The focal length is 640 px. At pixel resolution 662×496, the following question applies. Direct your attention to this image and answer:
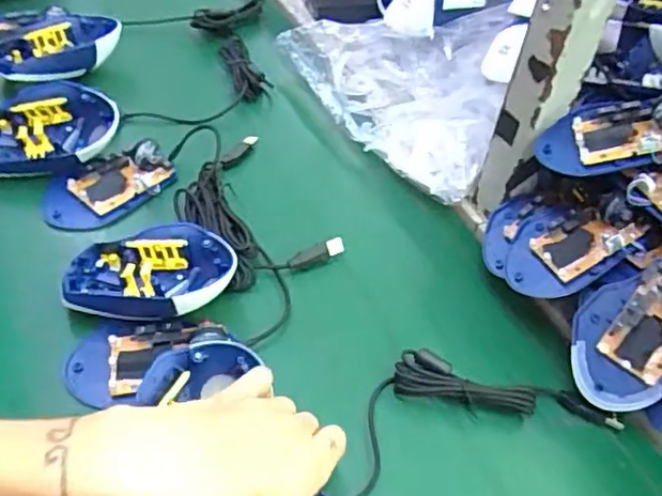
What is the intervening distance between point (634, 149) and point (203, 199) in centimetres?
32.6

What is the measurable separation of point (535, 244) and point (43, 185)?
1.296ft

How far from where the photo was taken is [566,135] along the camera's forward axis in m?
0.463

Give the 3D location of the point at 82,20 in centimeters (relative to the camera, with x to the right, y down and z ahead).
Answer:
(-24.6, -22.6, 66.0)

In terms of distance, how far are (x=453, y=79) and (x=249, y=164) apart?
241 millimetres

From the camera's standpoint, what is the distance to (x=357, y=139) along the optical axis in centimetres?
60.9

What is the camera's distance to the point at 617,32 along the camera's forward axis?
57.3 centimetres

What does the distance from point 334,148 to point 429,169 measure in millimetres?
97

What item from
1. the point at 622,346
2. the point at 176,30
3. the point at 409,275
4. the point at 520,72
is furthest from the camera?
the point at 176,30

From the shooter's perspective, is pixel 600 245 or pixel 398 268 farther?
pixel 398 268

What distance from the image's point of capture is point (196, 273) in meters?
0.483

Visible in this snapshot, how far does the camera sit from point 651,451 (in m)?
0.436

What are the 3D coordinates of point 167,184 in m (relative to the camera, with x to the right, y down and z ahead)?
(-0.139, -0.054, 0.561)

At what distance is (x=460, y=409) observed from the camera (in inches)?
17.35

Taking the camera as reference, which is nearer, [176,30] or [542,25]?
[542,25]

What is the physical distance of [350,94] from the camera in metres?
0.670

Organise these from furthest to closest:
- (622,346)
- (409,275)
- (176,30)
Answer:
(176,30), (409,275), (622,346)

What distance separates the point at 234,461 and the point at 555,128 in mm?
330

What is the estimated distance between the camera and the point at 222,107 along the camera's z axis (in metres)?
0.641

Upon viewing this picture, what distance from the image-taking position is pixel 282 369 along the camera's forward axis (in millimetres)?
471

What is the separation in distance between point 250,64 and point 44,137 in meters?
0.219

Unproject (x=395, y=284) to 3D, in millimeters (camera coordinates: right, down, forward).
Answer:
(52, 30, 522)
